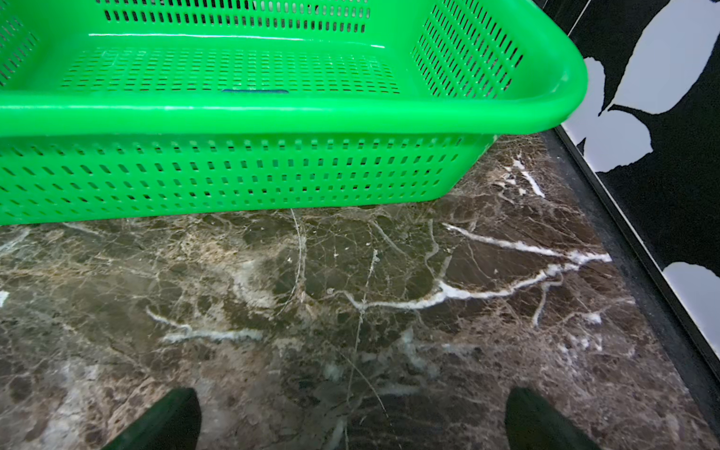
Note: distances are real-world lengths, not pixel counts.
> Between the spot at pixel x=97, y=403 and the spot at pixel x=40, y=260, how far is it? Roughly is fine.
85 millimetres
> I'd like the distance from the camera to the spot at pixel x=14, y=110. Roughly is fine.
95 millimetres
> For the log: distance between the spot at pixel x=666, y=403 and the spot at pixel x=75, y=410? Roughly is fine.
287 millimetres
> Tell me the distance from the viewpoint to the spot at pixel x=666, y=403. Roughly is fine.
175 millimetres
